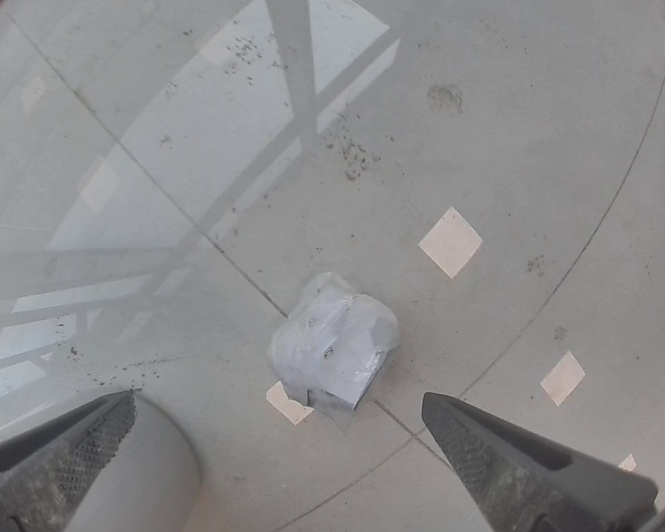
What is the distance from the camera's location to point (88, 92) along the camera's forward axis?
0.24m

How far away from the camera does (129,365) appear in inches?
10.55

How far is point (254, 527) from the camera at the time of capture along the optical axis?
0.29m

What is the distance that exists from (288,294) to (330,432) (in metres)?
0.14

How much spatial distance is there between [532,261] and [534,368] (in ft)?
0.35

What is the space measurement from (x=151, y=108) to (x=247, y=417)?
329 millimetres

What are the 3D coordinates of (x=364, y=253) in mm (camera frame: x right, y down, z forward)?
(28, -11, 272)

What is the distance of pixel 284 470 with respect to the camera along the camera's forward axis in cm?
28.4

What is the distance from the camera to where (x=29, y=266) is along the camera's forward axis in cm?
24.6

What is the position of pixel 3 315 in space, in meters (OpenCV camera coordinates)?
(-0.411, 0.070, 0.245)

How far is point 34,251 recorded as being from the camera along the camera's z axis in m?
0.25

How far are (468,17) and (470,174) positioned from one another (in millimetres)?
174

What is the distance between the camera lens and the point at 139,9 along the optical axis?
0.23 meters

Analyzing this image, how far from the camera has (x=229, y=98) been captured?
252 millimetres

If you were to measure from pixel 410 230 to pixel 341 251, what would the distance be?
0.215 ft

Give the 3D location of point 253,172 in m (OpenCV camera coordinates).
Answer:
(-0.070, -0.085, 0.261)

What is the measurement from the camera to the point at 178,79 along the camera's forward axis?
24.6 centimetres

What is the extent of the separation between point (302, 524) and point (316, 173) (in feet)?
1.25
